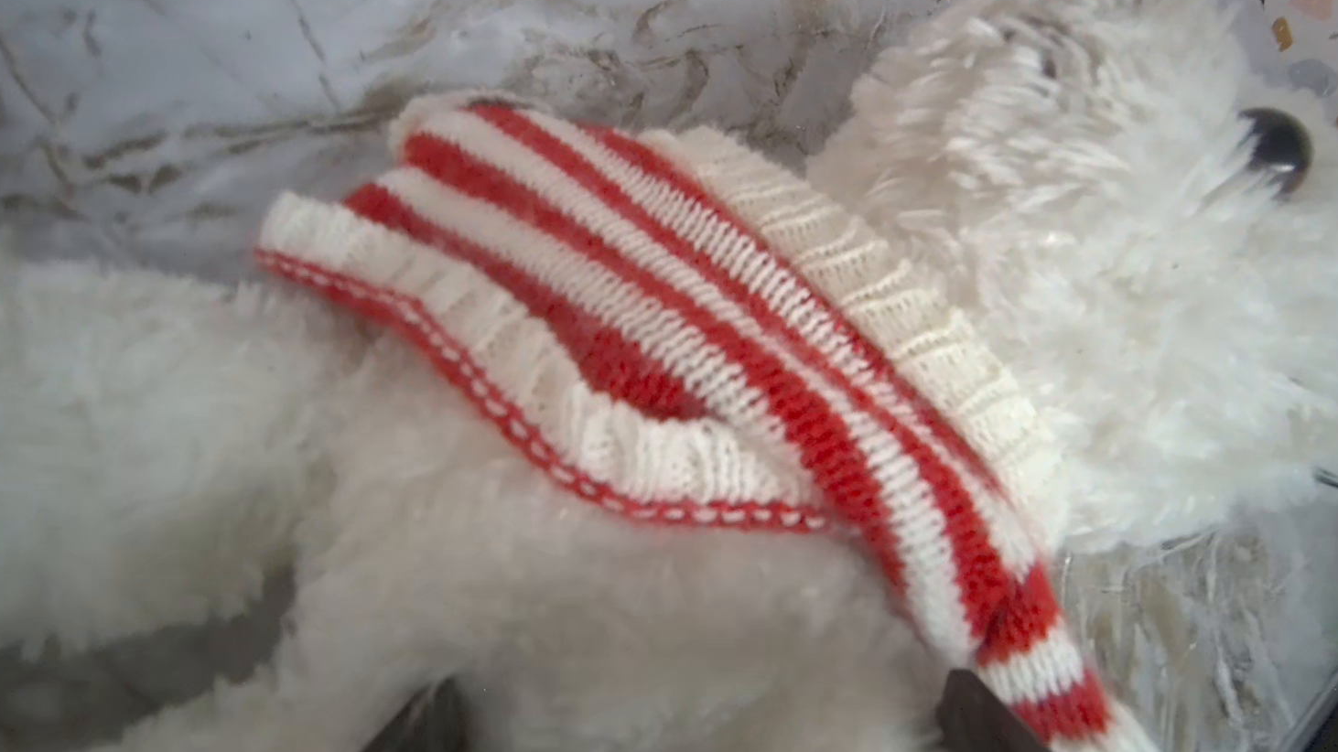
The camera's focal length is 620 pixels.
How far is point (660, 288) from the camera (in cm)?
10.8
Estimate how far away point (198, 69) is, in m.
0.153
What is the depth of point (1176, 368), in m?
0.115
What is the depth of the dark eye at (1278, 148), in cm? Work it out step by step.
Real span ≈ 1.7 cm
Edges: (1273, 109), (1286, 195)
Apparent span = √((1286 − 1273)² + (195 − 109)²) = 87 px
Distance = focal length × real span ÷ apparent span = 620 × 1.7 ÷ 87 = 12.1 cm
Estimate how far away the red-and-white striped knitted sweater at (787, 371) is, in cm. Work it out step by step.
Real span ≈ 6.0 cm
Edges: (699, 524), (870, 229)
Apparent span = √((870 − 699)² + (524 − 229)²) = 341 px
Distance = focal length × real span ÷ apparent span = 620 × 6.0 ÷ 341 = 10.9 cm
